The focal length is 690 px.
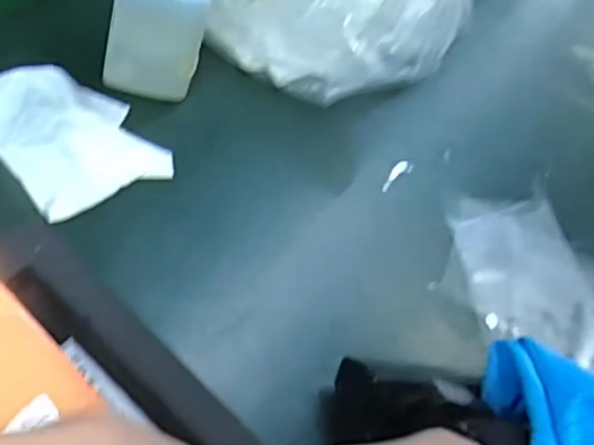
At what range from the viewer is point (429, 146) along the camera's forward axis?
0.432 meters

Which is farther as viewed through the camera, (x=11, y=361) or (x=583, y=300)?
(x=583, y=300)

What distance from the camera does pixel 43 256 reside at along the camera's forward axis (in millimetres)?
295

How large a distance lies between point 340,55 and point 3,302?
0.242 m

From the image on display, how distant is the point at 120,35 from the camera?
36.0 cm

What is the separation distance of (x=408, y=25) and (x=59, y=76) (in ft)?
0.669

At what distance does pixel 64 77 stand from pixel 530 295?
293 mm

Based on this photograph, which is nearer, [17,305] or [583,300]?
[17,305]

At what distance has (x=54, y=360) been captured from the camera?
0.276 m

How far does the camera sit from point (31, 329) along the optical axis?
275 mm

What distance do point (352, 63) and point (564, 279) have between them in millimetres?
175

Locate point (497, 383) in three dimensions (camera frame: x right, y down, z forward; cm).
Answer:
(8.5, 6.9, 32.2)

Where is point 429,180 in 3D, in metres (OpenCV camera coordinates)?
(0.076, -0.026, 0.428)

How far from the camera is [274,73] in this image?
0.431 meters

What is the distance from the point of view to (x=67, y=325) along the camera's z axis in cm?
30.2

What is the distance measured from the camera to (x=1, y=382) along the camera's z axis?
266 millimetres

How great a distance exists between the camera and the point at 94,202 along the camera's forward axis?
35.1 cm

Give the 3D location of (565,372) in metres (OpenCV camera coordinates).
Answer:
(0.100, 0.057, 0.288)

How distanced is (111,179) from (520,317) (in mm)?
236

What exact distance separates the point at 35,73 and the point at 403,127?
22.3 centimetres
